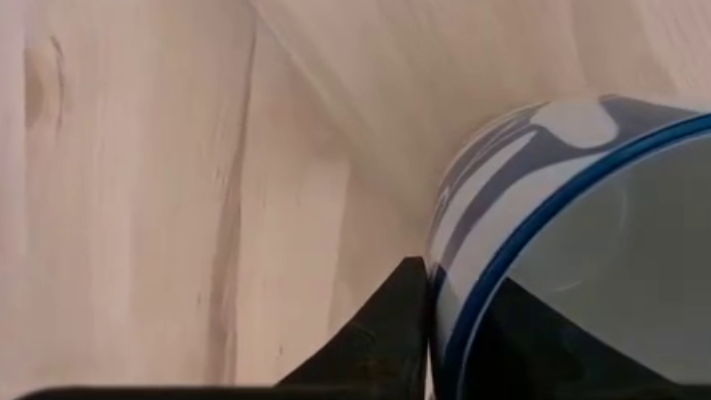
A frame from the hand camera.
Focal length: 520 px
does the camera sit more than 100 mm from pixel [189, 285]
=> yes
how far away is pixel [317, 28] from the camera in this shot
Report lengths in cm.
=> 16.9 cm
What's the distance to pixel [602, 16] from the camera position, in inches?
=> 6.4 in
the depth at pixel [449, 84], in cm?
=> 17.2 cm
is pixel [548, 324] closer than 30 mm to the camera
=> no
